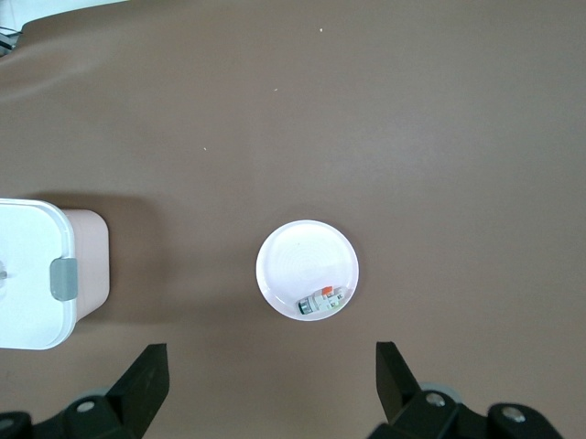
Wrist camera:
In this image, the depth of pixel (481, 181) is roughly 24.0in.
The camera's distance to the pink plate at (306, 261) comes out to 25.4in.
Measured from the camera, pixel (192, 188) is 26.1in away.
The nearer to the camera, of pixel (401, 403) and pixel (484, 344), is pixel (401, 403).
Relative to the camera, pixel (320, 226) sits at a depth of 24.9in.
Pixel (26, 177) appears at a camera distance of 27.3in.
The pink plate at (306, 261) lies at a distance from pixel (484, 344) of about 14.0in.
